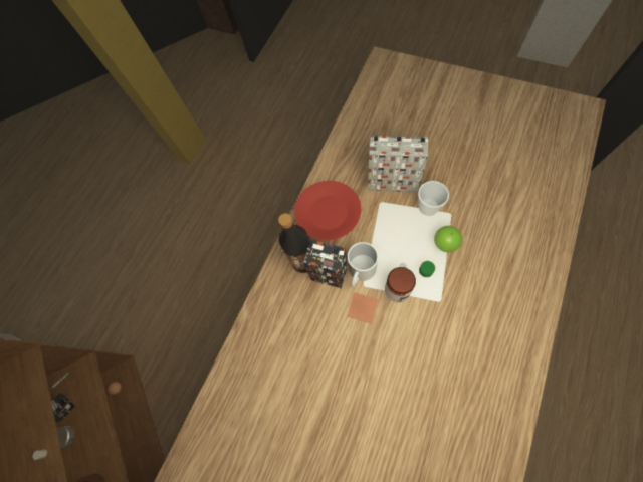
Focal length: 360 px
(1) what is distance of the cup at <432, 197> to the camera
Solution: 112.3 cm.
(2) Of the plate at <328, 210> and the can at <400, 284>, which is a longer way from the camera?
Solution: The plate.
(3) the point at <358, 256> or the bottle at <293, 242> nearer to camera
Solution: The bottle at <293, 242>.
